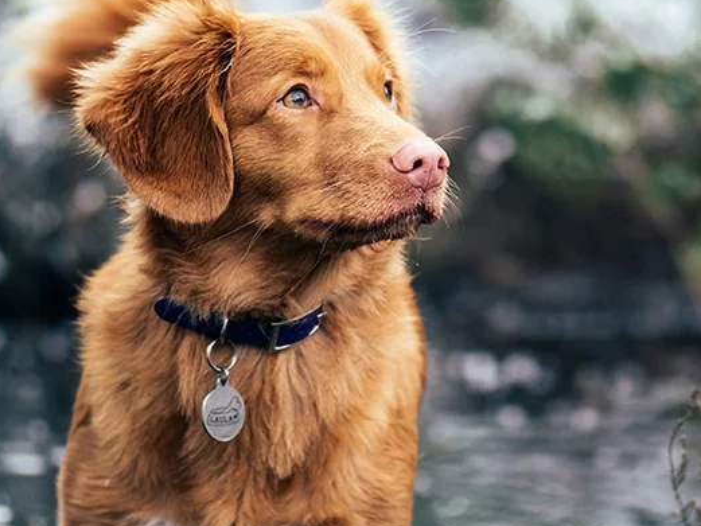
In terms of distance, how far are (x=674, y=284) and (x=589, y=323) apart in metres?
1.02

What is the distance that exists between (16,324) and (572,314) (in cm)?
445

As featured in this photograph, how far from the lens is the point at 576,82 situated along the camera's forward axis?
1156 centimetres

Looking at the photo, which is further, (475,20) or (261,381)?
(475,20)

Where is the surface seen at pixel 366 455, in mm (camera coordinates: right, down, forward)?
(33, 392, 3127)

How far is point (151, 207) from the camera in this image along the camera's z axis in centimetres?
297

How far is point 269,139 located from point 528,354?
8.08m

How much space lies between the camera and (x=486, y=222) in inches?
493

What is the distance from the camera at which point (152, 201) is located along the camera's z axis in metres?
2.93

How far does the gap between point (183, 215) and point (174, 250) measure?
161 mm

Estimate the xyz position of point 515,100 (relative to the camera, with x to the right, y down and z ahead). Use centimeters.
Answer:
(98, -97, 912)

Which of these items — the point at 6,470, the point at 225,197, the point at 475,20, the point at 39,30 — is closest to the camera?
the point at 225,197

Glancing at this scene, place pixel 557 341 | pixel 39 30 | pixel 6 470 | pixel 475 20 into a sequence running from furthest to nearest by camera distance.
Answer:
pixel 557 341, pixel 475 20, pixel 6 470, pixel 39 30

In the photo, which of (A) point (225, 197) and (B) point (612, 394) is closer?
(A) point (225, 197)

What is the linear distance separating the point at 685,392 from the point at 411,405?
6358mm

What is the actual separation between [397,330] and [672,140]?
9.18 metres

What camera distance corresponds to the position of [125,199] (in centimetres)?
329

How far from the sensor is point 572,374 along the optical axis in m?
10.0

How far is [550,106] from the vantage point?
9029mm

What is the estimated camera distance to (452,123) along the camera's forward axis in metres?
11.9

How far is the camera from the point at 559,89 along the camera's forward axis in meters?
11.1

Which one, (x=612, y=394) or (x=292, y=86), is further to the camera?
(x=612, y=394)

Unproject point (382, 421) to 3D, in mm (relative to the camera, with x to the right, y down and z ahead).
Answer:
(67, 327, 3159)
